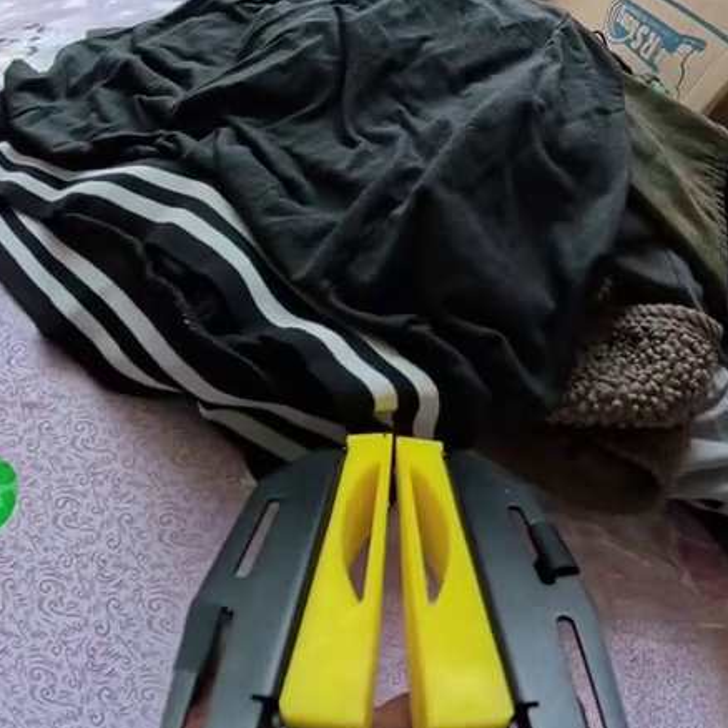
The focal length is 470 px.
1. how much further is the spot at pixel (635, 552) than the spot at pixel (702, 364) from the cam
Report lengths in cm. Round it. Digits only.
7
2. What is the distance between the camera and the spot at pixel (24, 165)? Report lengths in cm. Round it. Digits only.
33
3. Which is further into the scene, the spot at pixel (341, 413) or the spot at pixel (216, 113)?
spot at pixel (216, 113)
